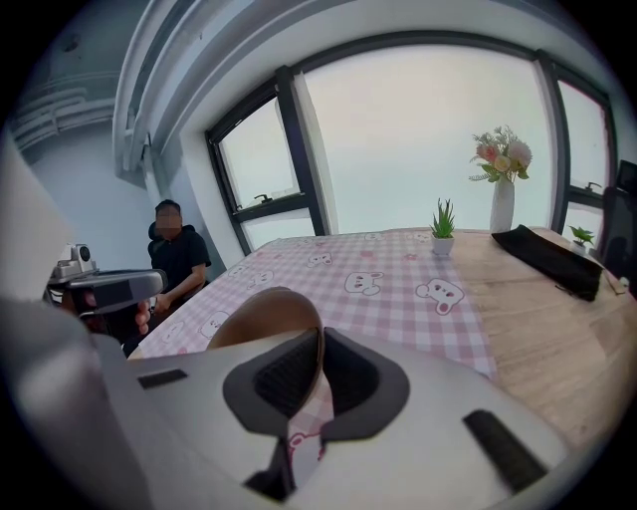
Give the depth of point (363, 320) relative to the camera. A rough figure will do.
9 inches.
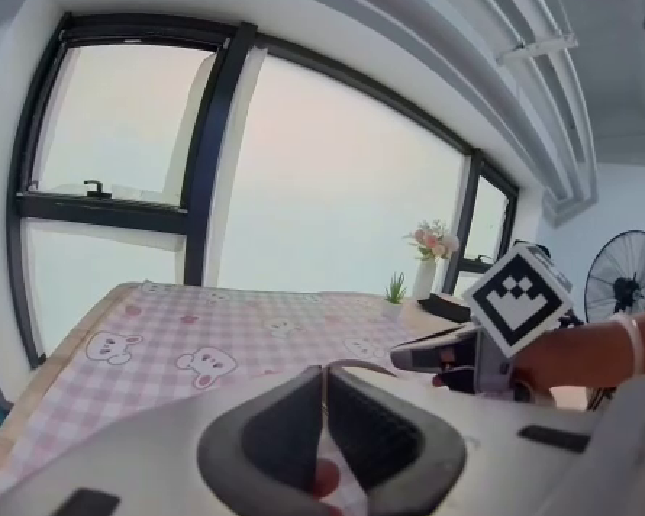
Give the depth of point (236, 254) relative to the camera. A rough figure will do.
39 inches.
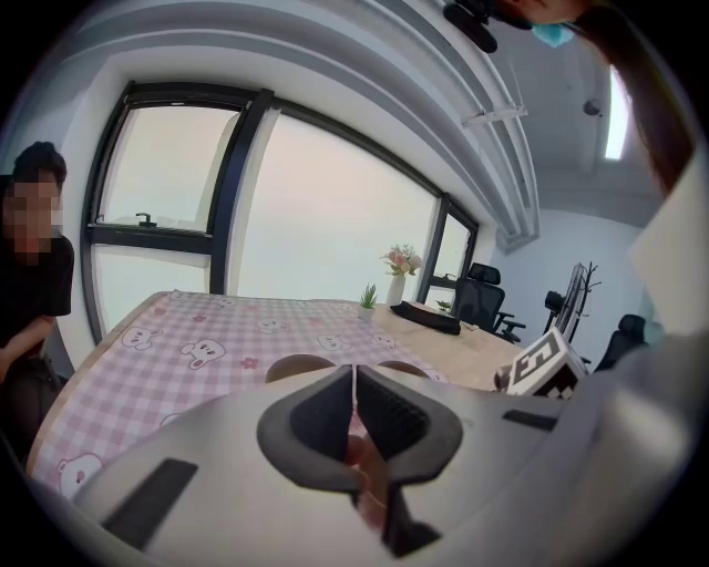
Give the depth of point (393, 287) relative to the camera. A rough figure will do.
32 inches.
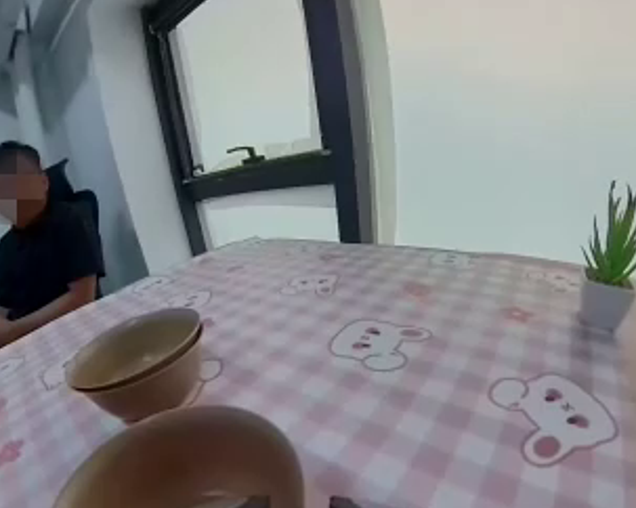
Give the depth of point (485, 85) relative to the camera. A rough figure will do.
30 inches.
